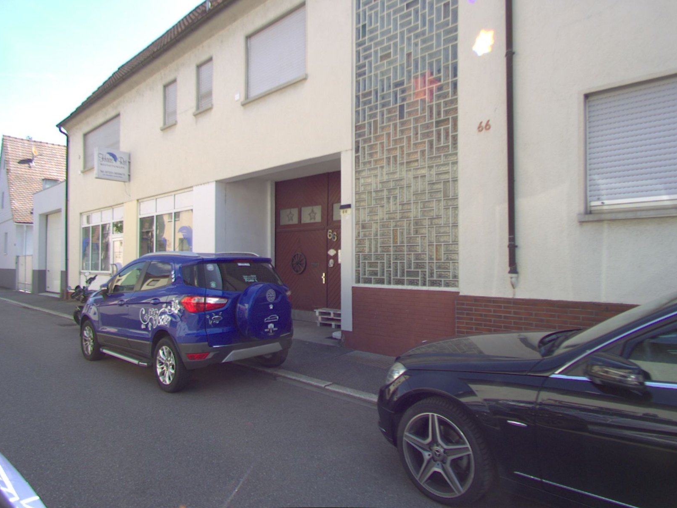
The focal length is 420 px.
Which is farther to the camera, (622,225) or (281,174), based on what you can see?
(281,174)

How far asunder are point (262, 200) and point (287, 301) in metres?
6.27

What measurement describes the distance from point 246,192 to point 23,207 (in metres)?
21.2

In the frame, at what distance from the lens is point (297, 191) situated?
35.0ft

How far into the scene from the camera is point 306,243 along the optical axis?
34.2 ft

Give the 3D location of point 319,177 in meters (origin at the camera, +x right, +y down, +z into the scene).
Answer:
(-0.46, -1.79, 10.17)

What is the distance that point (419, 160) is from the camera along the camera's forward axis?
255 inches

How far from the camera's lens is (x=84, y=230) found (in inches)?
642

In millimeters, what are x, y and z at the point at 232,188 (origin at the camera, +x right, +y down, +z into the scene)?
(-2593, -1546, 10247)

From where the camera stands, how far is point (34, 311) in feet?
45.1

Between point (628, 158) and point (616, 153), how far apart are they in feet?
0.43

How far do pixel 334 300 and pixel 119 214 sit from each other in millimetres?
8453

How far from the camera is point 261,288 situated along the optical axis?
193 inches

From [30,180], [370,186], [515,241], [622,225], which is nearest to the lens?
[622,225]

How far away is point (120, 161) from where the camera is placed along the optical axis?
1286 cm

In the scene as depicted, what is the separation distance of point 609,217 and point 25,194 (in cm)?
2976

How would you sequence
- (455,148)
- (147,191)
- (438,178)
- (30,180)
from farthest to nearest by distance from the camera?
(30,180), (147,191), (438,178), (455,148)

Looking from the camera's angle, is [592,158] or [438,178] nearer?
[592,158]

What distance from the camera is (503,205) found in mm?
5423

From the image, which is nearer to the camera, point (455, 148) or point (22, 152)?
point (455, 148)

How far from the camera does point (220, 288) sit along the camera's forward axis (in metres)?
4.84

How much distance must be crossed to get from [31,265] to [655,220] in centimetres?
2499

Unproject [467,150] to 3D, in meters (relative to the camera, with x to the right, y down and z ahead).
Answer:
(1.75, -1.35, 5.74)
